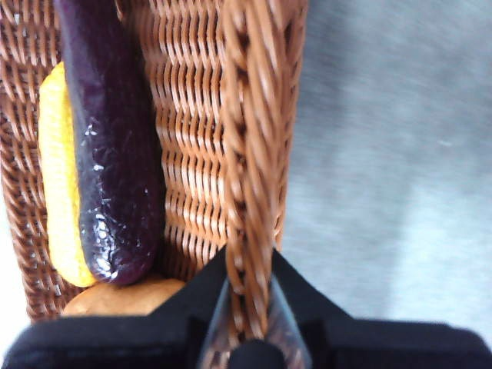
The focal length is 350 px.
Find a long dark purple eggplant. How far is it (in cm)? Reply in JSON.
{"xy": [117, 142], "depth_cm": 14.8}
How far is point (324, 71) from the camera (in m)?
0.153
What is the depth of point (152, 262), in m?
0.169
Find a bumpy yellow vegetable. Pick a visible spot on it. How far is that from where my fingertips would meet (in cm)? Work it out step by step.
Where the fingertips would meet: pixel (251, 250), depth ≈ 13.4 cm
Bumpy yellow vegetable: pixel (58, 169), depth ≈ 16.7 cm
Ahead = object depth - fingertip depth = 16.7 - 13.4 = 3.3 cm
Right of the fingertips ≈ -9.3 cm
Down from the fingertips ≈ -3.3 cm
Total distance = √(ahead² + right² + down²) = √(3.3² + (-9.3)² + (-3.3)²) = 10.4 cm
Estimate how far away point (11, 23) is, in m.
0.179
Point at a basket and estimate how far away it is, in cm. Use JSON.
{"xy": [190, 57], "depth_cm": 14.9}
